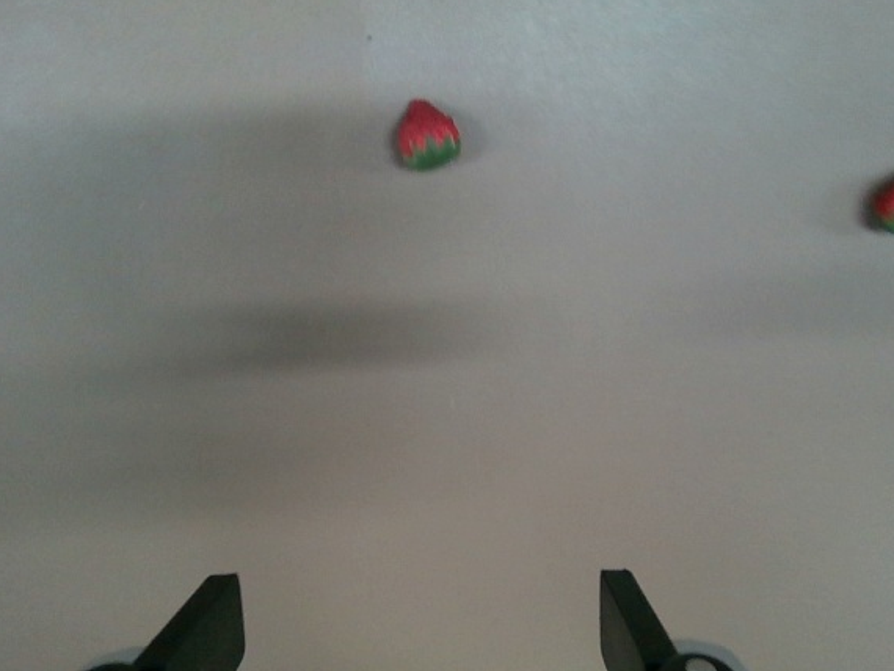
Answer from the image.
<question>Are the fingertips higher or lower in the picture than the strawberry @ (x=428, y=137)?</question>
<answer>Lower</answer>
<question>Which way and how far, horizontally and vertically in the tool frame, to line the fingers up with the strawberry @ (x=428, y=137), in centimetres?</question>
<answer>Left by 0.5cm and up by 15.7cm</answer>
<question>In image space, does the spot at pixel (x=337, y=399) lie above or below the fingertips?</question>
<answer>Above</answer>
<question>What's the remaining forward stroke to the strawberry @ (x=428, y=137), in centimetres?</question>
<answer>Approx. 16.9cm</answer>
